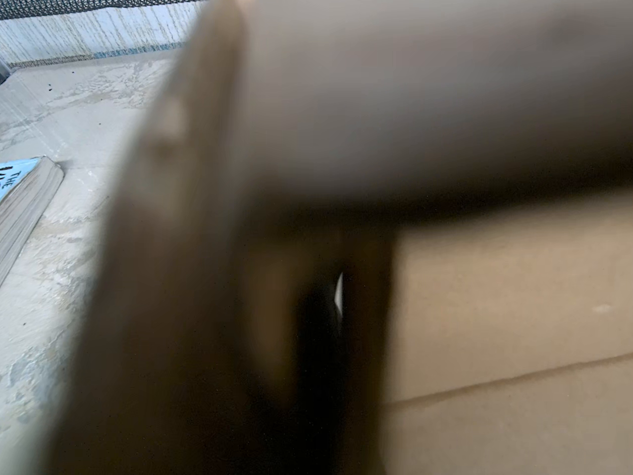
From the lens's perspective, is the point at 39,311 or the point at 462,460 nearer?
the point at 462,460

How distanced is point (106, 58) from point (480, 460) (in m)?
0.521

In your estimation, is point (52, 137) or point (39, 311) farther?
point (52, 137)

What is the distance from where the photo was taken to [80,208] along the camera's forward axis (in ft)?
0.898

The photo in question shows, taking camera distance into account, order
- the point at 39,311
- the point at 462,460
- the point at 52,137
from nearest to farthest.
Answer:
the point at 462,460 → the point at 39,311 → the point at 52,137

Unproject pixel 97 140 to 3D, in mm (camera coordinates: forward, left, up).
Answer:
(326, 200, 83)

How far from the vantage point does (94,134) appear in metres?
0.333

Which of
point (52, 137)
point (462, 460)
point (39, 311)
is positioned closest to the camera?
point (462, 460)

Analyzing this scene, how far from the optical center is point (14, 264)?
253 mm

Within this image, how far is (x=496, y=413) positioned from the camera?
0.464 feet

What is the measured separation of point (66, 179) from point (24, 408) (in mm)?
179

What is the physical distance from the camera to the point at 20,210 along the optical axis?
0.263 meters

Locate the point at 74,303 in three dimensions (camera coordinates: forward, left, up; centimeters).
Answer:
(22.2, 15.1, -3.9)

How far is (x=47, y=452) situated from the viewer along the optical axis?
0.172 m

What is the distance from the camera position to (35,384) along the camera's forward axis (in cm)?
19.5

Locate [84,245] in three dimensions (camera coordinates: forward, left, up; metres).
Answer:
(0.250, 0.162, -0.005)

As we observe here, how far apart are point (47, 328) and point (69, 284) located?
0.095ft

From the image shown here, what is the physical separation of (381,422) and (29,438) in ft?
0.579

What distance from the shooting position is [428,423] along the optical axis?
14.5cm

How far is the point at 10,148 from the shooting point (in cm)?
34.5

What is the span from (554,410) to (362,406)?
0.085 metres
